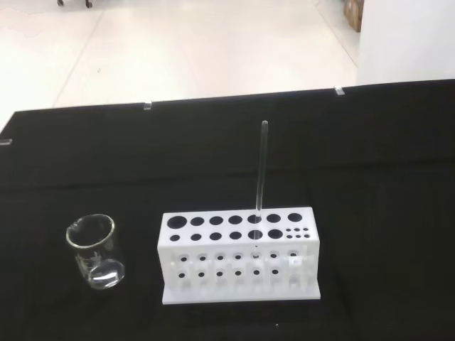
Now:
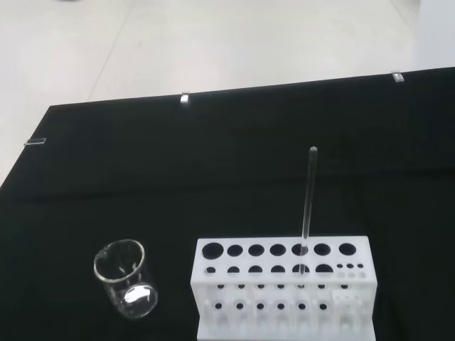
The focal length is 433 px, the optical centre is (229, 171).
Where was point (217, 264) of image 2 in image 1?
[182, 232]
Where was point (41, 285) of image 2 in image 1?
[10, 265]
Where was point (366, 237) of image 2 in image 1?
[310, 208]
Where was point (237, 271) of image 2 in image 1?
[199, 237]
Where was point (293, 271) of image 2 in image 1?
[249, 235]
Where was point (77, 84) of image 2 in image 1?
[34, 105]
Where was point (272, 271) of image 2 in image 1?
[230, 236]
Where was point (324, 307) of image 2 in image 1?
[275, 271]
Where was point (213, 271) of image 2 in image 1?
[178, 237]
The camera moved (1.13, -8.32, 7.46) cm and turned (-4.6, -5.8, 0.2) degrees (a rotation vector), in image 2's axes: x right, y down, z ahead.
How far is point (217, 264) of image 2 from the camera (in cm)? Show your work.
Match in image 1: (182, 232)
Lens distortion: small
Corrected for the turn = (182, 232) rotated by (4.6, 5.8, -0.2) degrees = (226, 197)
Disparity in y = 197 - 264 = -67 px
Pixels from centre = 197 - 171 = 26 px
Depth = (focal length · move down - pixels from centre · move ahead) / disparity = (433 · (-8.32) - 26 · 7.46) / (-67) = (-3602.56 - 193.96) / (-67) = -3796.52 / (-67) = 56.7 cm
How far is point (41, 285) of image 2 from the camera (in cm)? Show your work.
Match in image 1: (10, 265)
Lens distortion: small
Corrected for the turn = (10, 265) rotated by (4.6, 5.8, -0.2) degrees = (65, 226)
Disparity in y = 226 - 285 = -59 px
Pixels from centre = 226 - 171 = 55 px
Depth = (focal length · move down - pixels from centre · move ahead) / disparity = (433 · (-8.32) - 55 · 7.46) / (-59) = (-3602.56 - 410.3) / (-59) = -4012.86 / (-59) = 68.0 cm
